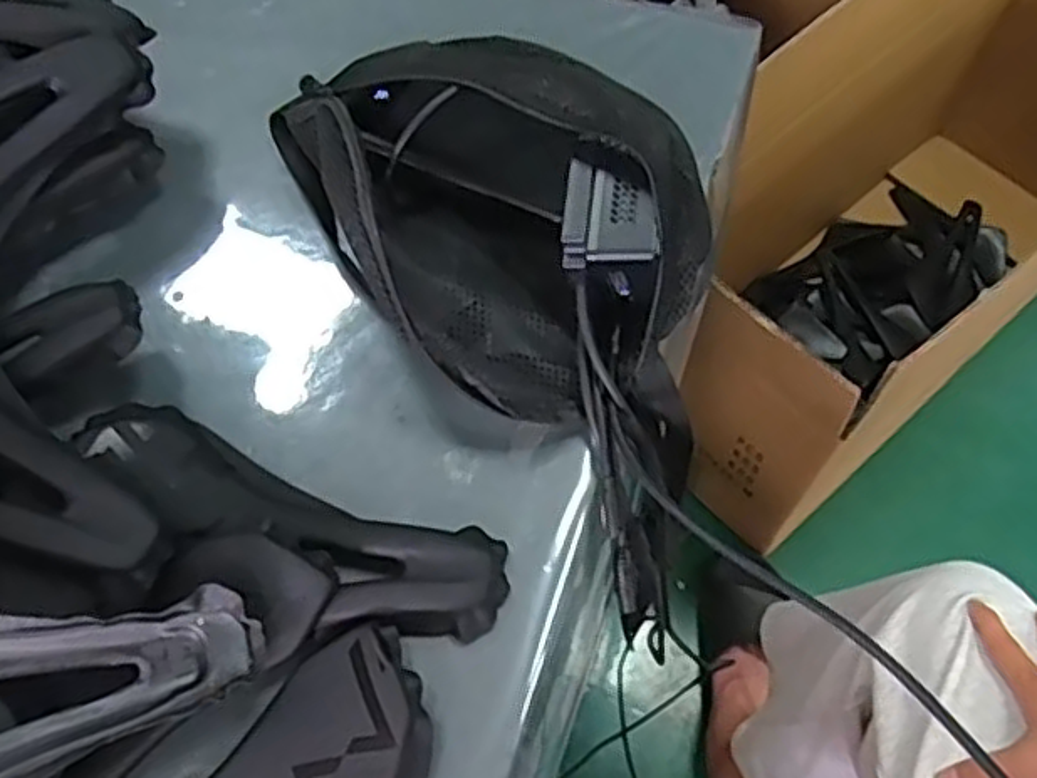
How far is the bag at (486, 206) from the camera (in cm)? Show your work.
Opposite edges: (305, 77), (634, 373)
Physical span ≈ 24.3 cm
Apparent span = √((634 - 305)² + (373 - 77)²) = 443 px
Focal length ≈ 940 px
Depth = focal length · physical span / apparent span = 940 · 24.3 / 443 = 51.6 cm
